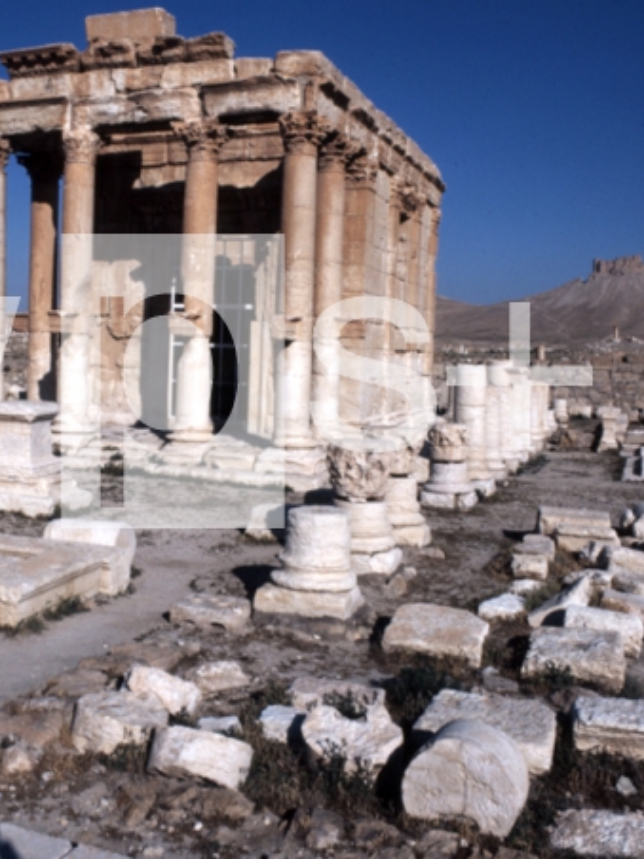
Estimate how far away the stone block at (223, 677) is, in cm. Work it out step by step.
Edge pixels: (191, 680), (247, 673)
Actual size ≈ 35.3 cm
Apparent size = √((247 - 191)² + (680 - 673)²) = 56 px
Focal length ≈ 900 px
Distance from the camera = focal length · actual size / apparent size = 900 · 35.3 / 56 = 567.3 cm
